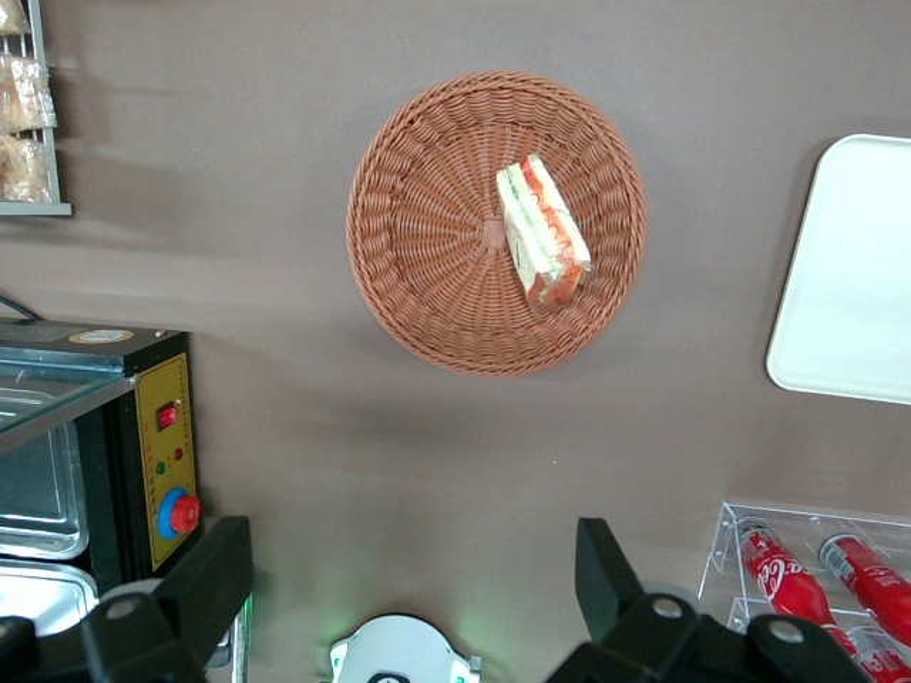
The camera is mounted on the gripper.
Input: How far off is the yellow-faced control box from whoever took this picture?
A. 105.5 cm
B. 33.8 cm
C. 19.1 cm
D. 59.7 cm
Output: D
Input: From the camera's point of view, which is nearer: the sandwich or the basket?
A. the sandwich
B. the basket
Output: A
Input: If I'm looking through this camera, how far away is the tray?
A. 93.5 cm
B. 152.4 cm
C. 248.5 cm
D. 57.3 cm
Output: D
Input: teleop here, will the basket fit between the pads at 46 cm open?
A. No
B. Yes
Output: B
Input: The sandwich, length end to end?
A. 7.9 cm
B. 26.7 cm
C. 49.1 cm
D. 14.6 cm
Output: D
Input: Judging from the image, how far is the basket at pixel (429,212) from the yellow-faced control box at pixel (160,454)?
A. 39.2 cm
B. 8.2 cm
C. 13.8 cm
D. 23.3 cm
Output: A
